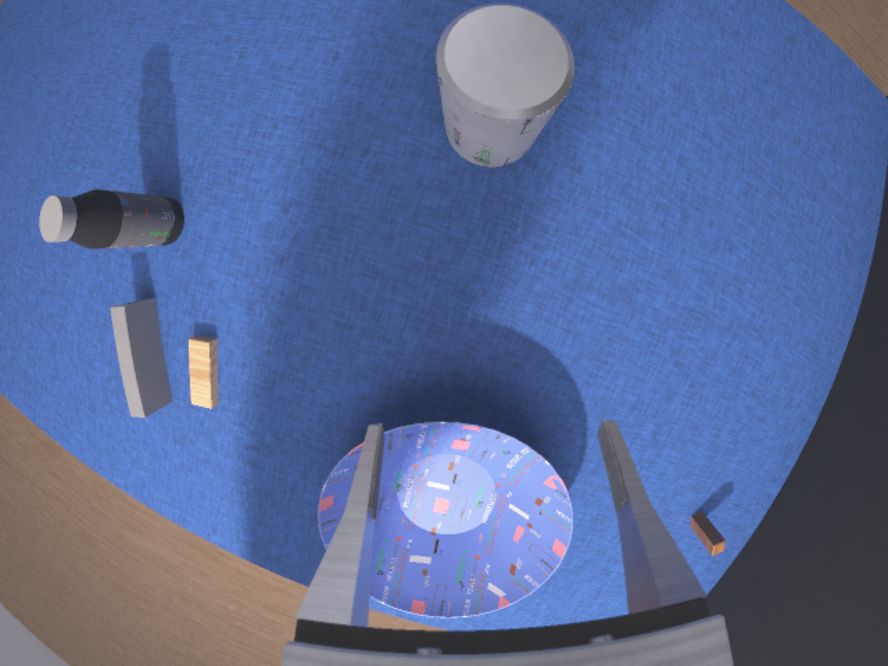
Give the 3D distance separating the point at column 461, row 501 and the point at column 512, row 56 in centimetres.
32.2
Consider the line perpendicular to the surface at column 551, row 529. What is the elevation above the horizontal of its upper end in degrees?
40
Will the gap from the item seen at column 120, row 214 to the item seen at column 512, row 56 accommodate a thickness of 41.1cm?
Nope.
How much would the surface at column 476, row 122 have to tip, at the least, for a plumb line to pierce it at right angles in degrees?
90
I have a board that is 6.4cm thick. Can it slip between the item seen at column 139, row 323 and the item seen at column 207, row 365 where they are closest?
Nope.
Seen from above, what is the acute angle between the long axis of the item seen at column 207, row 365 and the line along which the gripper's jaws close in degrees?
82
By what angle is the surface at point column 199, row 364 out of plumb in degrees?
90
